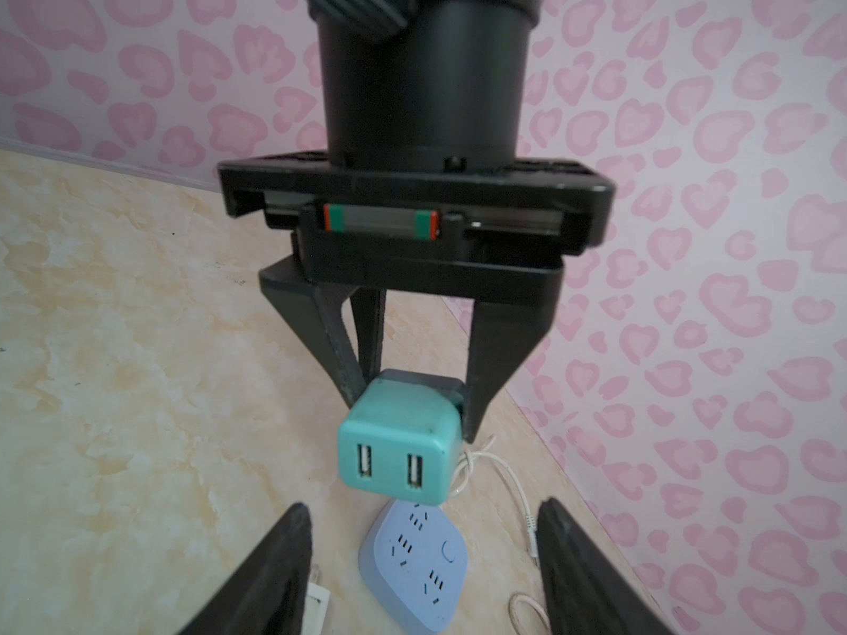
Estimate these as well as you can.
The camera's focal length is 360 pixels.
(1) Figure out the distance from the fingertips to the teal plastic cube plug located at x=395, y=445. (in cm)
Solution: 3.1 centimetres.
